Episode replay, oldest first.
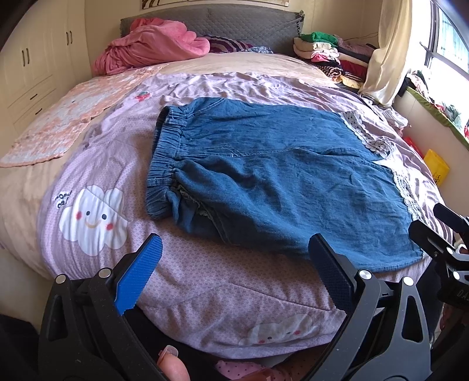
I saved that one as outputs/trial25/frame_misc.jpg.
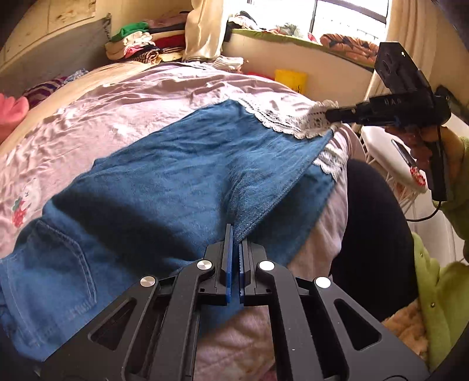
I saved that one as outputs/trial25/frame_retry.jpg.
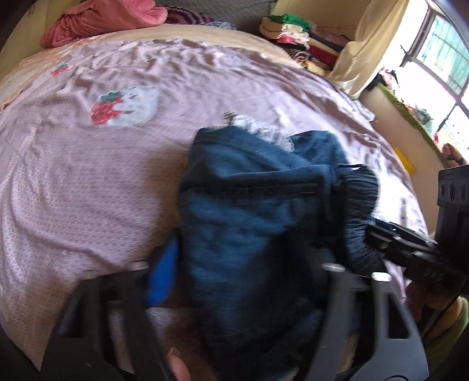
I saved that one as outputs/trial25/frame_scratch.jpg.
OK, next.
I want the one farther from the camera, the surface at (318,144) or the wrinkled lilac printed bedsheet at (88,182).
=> The surface at (318,144)
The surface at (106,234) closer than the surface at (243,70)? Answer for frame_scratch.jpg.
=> Yes
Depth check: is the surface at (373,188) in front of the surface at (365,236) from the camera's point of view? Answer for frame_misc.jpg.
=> No
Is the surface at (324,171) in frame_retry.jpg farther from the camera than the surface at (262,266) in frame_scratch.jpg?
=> Yes
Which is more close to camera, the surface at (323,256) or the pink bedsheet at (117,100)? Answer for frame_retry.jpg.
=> The surface at (323,256)
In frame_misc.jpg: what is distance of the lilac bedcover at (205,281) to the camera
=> 16.8 centimetres
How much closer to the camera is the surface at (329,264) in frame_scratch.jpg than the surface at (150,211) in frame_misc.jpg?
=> 11.5 centimetres
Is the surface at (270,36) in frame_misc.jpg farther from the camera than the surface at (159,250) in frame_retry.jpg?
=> Yes
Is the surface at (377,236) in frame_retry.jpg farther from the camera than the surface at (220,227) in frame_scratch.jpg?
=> Yes
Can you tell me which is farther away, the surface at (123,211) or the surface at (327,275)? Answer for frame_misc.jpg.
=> The surface at (123,211)
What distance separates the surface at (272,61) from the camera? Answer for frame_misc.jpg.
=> 105.7 centimetres
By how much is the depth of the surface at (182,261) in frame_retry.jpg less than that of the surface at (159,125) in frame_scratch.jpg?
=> 4.7 centimetres
